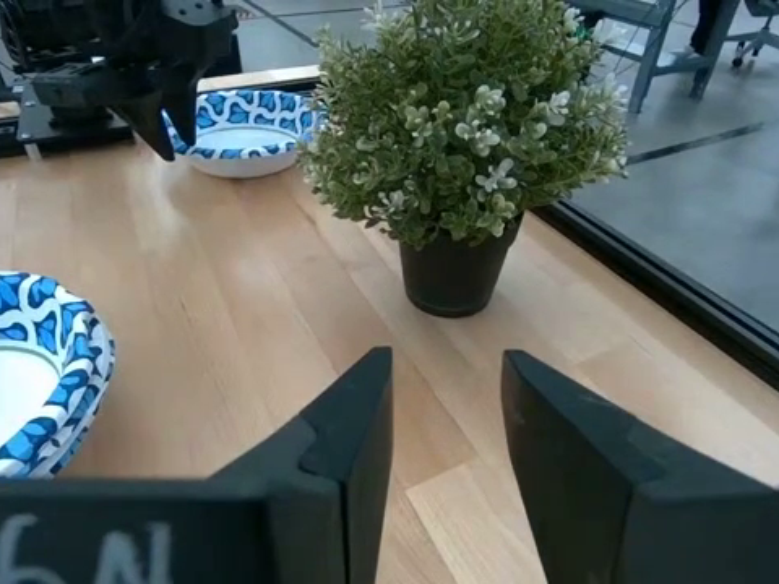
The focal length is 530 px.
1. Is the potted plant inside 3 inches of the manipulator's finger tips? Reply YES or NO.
NO
